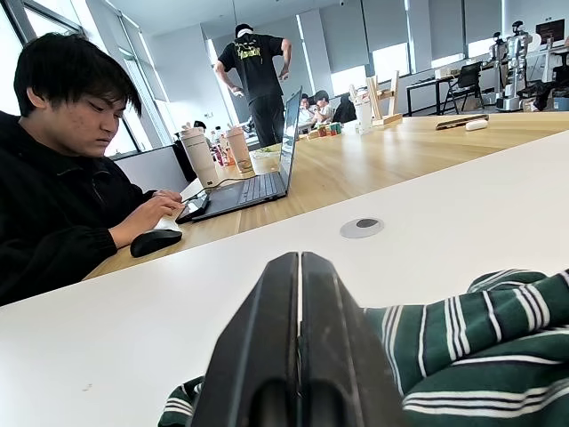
Operator: Find the depth of the surface at [82, 66].
Robot: Looks like 0.549 meters.
Operator: Taking depth into account, what's the distance between the surface at [103, 254] and the surface at [446, 305]?
Robot: 0.599 meters or so.
Operator: Depth-wise, the surface at [285, 255] or the surface at [180, 233]: which comes first?
Robot: The surface at [285, 255] is nearer the lens.
